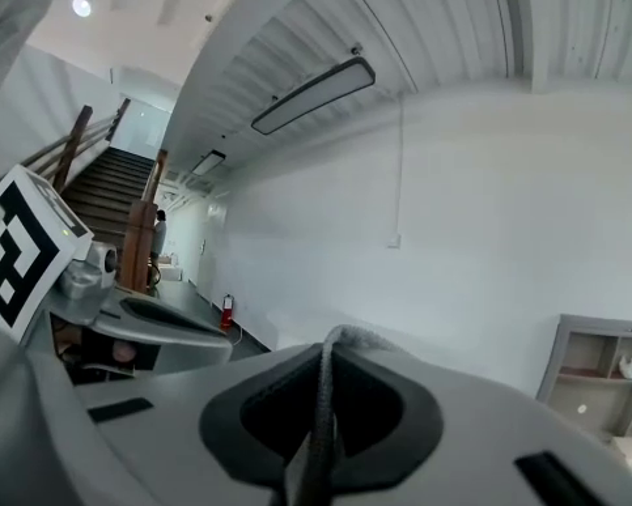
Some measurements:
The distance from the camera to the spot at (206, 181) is 170.3 inches.
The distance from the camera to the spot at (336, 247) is 62.6 inches.
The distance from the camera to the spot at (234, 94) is 64.0 inches.
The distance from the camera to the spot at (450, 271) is 38.4 inches.
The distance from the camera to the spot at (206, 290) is 141.6 inches.
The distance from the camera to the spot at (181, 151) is 115.8 inches.
